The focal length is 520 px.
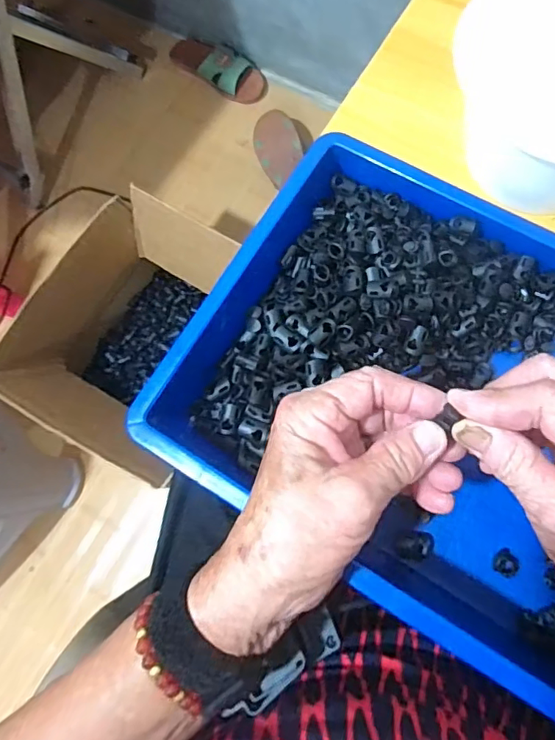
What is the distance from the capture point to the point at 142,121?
1063mm

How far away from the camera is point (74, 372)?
35.50 inches

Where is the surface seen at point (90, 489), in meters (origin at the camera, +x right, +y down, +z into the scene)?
(-0.282, 0.170, 0.947)

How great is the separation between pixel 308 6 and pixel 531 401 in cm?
81.4

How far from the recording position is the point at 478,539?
34.9cm

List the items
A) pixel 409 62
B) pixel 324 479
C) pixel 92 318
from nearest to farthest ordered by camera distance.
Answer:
pixel 324 479 < pixel 409 62 < pixel 92 318

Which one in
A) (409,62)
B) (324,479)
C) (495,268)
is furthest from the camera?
(409,62)

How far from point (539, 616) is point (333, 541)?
0.178 meters

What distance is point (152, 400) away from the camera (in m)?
0.346

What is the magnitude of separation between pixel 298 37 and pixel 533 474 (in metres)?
0.901

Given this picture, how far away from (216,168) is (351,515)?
2.961 ft

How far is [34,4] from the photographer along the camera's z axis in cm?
109.3

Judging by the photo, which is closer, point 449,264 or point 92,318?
point 449,264

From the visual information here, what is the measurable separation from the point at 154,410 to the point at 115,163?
0.869 metres

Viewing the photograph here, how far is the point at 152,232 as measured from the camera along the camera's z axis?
79.8 centimetres

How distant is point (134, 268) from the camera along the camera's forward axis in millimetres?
873

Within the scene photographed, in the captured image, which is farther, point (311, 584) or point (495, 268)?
point (495, 268)

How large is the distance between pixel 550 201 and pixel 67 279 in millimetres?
627

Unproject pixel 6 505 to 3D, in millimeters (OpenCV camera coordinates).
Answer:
(-360, 168, 851)

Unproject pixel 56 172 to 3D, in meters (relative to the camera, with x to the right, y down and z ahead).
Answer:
(-0.439, -0.411, 1.077)

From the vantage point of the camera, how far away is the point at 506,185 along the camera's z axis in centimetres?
36.5

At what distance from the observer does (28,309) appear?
2.376ft

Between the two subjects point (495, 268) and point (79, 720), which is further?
point (495, 268)
